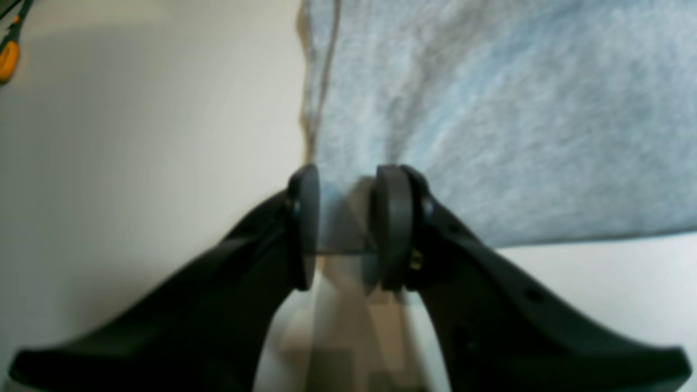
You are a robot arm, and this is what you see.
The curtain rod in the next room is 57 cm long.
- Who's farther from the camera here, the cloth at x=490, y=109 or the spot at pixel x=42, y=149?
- the spot at pixel x=42, y=149
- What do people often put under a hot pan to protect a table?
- A trivet
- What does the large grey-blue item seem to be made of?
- Soft fabric
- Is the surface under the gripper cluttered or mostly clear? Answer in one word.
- Clear
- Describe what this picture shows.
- Two black gripper fingers are at the edge of a grey-blue piece of fabric lying on a pale, smooth surface, with a small orange and dark object in the top left corner.
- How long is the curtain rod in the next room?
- The curtain rod is 57 cm long.
